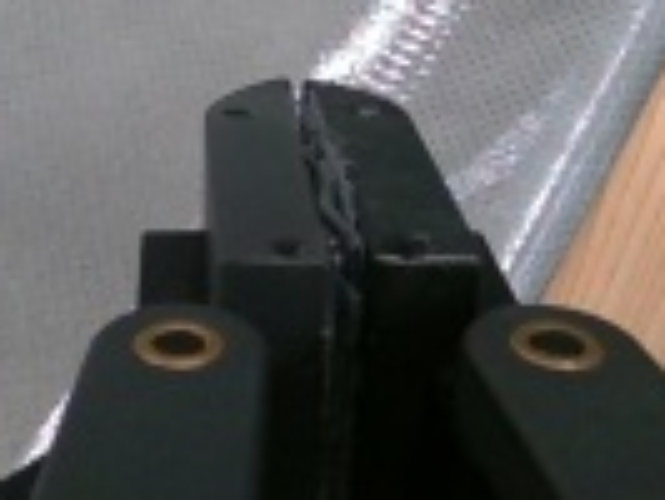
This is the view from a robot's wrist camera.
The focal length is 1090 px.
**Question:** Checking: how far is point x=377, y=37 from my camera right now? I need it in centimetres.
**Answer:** about 12.6cm

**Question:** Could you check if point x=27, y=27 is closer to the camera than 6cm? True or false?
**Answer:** false

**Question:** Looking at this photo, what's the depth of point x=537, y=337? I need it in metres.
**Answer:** about 0.078m

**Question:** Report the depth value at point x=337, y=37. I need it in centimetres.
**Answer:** about 12.6cm

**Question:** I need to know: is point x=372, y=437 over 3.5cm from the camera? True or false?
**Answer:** true

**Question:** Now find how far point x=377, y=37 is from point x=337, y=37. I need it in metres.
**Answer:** about 0.005m

